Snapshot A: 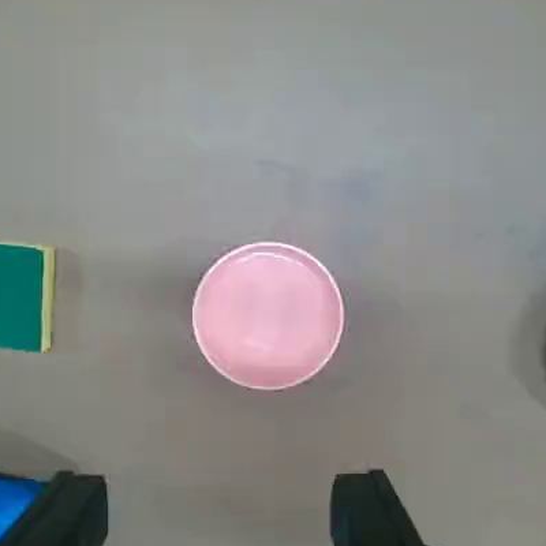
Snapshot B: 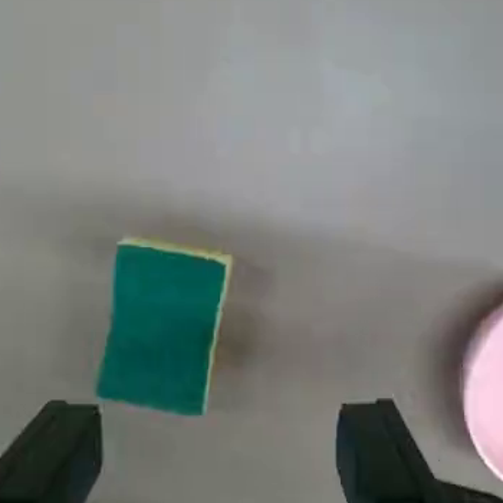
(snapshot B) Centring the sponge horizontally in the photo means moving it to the right.
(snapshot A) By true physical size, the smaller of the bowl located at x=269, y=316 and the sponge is the sponge.
